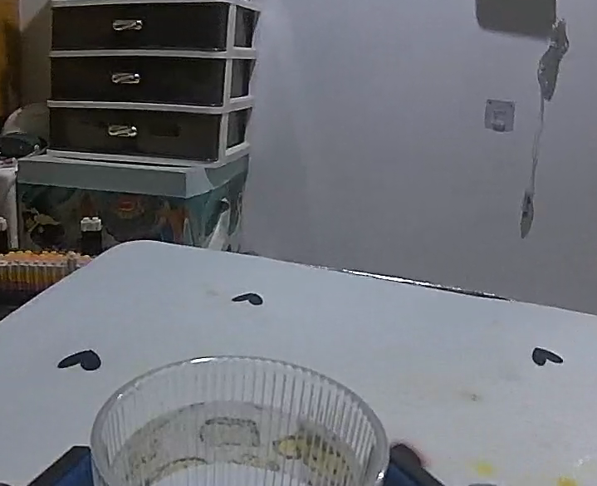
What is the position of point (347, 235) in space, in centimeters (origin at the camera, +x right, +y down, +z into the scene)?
(9.2, -1.4, 116.7)

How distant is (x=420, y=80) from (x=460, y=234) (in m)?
0.289

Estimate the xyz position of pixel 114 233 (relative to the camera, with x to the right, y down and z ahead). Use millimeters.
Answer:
(-286, -18, 943)

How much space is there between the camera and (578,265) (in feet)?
3.531

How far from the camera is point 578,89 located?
0.999 metres

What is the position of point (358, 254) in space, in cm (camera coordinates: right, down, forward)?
(11.3, 2.1, 117.2)

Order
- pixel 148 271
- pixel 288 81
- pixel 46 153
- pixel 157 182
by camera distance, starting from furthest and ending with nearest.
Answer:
pixel 288 81, pixel 46 153, pixel 157 182, pixel 148 271

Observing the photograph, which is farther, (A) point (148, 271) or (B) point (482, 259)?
(B) point (482, 259)

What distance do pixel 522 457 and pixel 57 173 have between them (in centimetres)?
83.8

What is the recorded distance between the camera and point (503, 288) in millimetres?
1120

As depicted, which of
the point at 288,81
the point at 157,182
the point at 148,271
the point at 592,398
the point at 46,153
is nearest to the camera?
the point at 592,398

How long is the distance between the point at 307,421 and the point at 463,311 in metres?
0.391

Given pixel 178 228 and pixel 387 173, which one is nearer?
pixel 178 228

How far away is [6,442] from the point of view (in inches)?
11.53

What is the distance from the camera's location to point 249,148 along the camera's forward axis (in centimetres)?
116.5

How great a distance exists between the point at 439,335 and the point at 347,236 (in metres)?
0.706

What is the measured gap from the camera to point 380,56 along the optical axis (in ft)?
3.498

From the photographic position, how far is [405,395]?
38.2 centimetres

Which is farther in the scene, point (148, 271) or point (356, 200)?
point (356, 200)

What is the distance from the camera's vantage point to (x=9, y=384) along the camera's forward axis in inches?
13.66

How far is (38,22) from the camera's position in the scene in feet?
3.825

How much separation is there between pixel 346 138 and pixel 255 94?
0.187 meters

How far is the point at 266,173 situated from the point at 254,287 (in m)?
0.666
